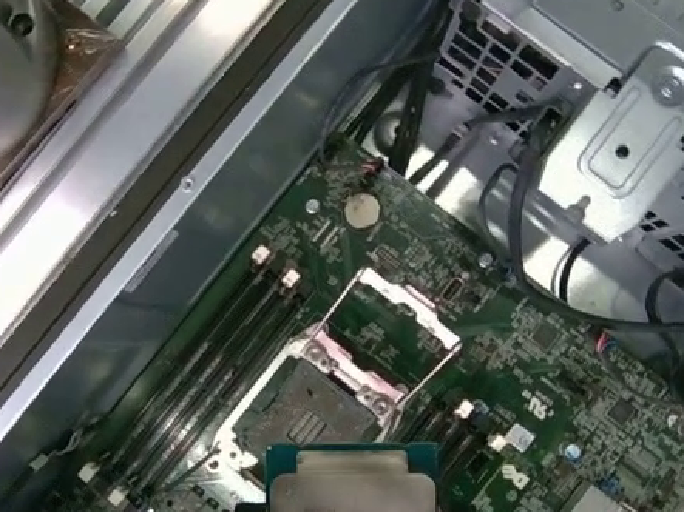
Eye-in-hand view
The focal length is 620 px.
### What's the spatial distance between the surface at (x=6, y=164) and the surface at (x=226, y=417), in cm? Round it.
The direct distance between the surface at (x=6, y=164) and the surface at (x=226, y=417) works out to 20 centimetres.

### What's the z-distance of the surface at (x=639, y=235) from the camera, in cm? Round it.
Seen from the camera, the surface at (x=639, y=235) lies at a depth of 36 centimetres.

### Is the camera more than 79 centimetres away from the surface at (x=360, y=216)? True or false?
false

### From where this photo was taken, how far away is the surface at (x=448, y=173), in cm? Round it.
The estimated depth of the surface at (x=448, y=173) from the camera is 37 centimetres.

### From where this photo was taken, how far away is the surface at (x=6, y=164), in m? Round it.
Relative to the camera, the surface at (x=6, y=164) sits at a depth of 0.36 metres.

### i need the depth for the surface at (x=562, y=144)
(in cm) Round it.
From where the picture was taken, the surface at (x=562, y=144) is about 27 centimetres away.

